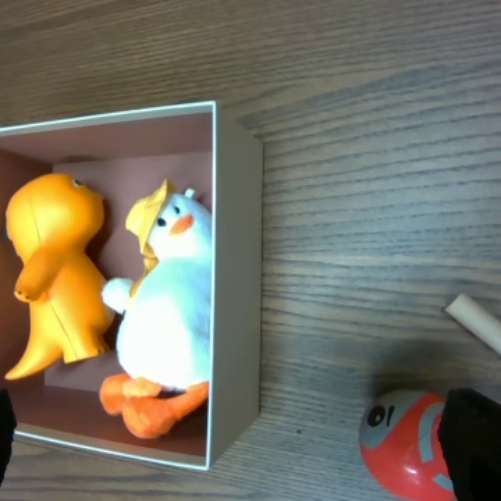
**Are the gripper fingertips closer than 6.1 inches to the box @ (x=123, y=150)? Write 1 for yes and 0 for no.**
0

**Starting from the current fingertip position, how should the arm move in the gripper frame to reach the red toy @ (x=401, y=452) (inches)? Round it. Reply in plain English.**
4 inches to the right, 5 inches down and 4 inches forward from the fingertips.

